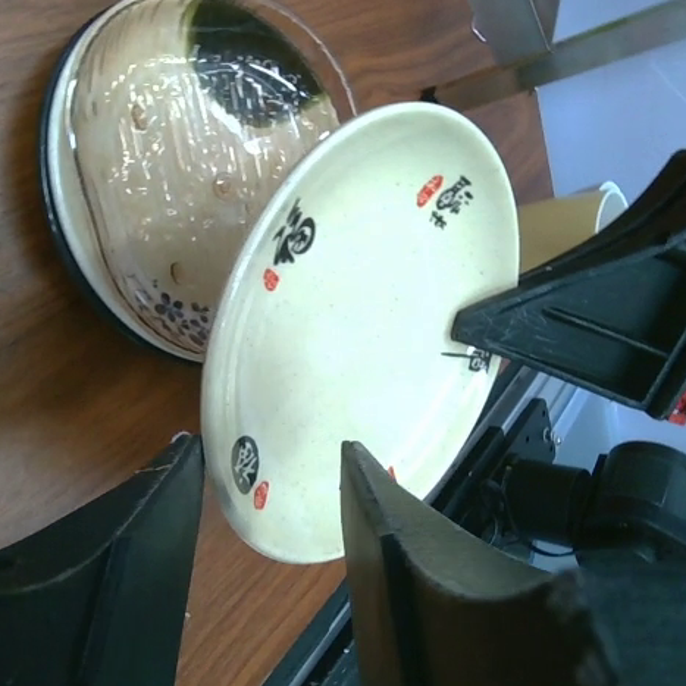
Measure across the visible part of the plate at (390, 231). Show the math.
Physical span ≈ 14.2 cm
Edges: (261, 553), (456, 114)
Span in pixels = √((456 - 261)² + (553 - 114)²) = 480 px
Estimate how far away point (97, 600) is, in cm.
7.0
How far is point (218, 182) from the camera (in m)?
0.25
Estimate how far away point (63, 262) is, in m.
0.20
